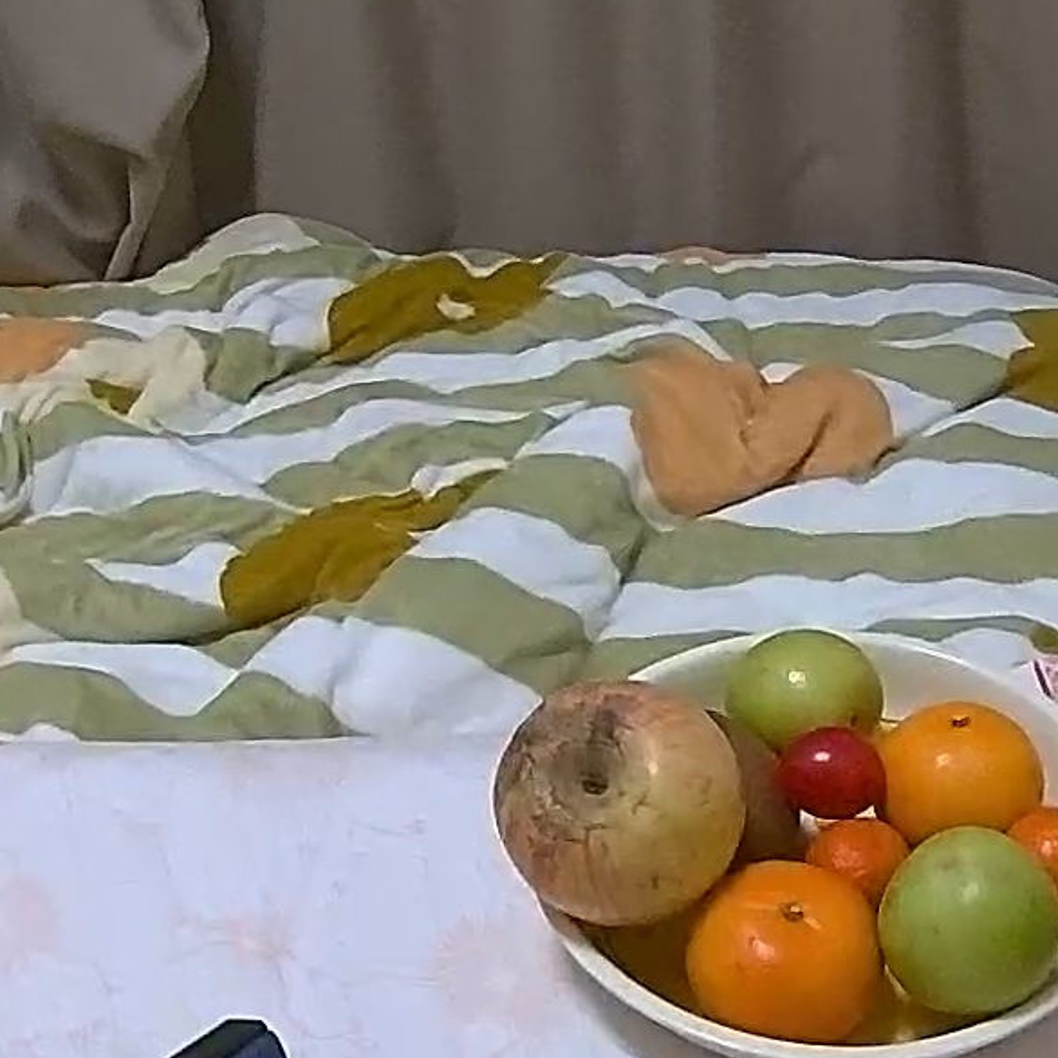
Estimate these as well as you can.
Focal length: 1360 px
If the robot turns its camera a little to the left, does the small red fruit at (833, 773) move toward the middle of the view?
no
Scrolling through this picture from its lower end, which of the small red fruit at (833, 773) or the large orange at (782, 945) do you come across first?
the large orange
